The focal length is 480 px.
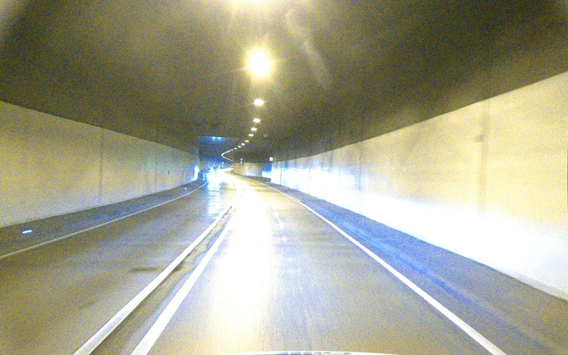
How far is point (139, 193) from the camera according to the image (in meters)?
23.0

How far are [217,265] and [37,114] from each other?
7411 millimetres

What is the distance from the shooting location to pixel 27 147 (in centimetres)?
1182

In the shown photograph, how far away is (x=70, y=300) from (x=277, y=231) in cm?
706

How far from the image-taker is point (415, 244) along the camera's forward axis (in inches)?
375

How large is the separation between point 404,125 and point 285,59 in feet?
13.2

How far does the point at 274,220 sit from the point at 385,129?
175 inches

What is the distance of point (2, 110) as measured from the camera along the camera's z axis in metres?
10.6

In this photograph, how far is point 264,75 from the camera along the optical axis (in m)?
17.4

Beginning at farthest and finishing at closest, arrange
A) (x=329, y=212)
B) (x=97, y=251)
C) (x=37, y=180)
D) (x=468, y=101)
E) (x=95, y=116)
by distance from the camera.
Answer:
1. (x=329, y=212)
2. (x=95, y=116)
3. (x=37, y=180)
4. (x=97, y=251)
5. (x=468, y=101)

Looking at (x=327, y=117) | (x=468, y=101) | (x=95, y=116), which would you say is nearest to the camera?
(x=468, y=101)

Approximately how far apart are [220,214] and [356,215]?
16.3 feet

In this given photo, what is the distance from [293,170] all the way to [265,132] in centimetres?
429

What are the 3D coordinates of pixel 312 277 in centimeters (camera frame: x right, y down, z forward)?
(36, 147, 721)

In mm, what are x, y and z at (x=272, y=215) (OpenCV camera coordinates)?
(-587, 1392, 16930)

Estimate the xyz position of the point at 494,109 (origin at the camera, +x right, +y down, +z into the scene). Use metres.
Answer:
(3.33, -1.00, 7.72)

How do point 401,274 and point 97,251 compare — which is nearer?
point 401,274

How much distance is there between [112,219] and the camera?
50.7 feet

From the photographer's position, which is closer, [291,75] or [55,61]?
[55,61]

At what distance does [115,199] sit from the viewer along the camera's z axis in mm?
18989

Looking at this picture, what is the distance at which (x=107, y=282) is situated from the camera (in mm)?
6915

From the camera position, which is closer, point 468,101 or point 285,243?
point 468,101

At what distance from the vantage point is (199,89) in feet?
67.8
